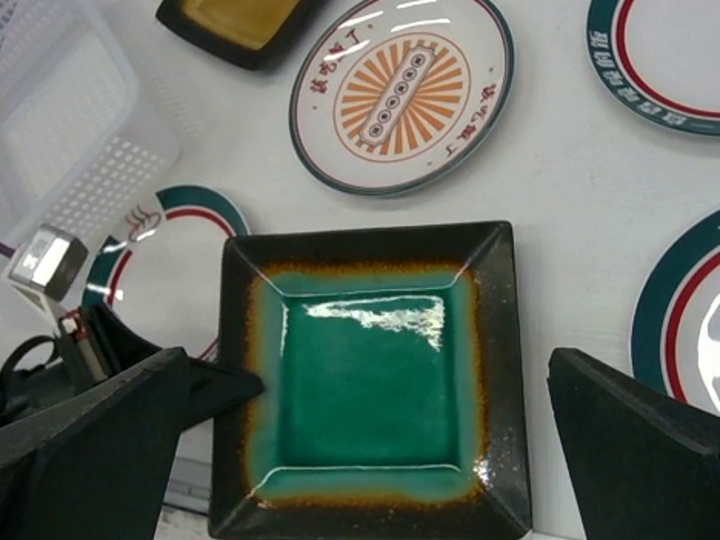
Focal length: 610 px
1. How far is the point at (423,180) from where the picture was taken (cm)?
The point at (423,180) sits about 46.6 cm away.
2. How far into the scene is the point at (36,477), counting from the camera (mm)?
Roughly 83 mm.
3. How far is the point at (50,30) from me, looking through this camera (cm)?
Approximately 73.6 cm.
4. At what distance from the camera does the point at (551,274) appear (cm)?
About 41.0 cm.
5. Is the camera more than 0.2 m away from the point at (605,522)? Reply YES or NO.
NO
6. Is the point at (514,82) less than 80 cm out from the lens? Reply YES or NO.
YES
